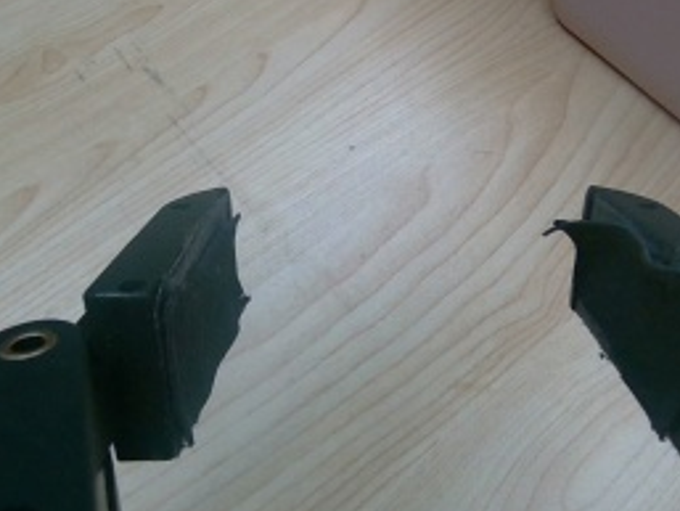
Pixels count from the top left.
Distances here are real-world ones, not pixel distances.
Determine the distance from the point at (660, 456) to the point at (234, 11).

approx 26.7 cm

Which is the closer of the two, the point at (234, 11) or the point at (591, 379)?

Should be the point at (591, 379).

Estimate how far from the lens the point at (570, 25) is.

That's 27.2 cm.

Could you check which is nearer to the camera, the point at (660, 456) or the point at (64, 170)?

The point at (660, 456) sits closer.

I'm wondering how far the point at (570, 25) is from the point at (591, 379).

Just about 17.2 cm.

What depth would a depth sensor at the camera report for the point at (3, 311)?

Roughly 22.0 cm from the viewpoint.

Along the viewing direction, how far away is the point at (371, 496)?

That's 19.3 cm.

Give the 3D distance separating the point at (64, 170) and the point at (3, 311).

About 6.3 cm apart.

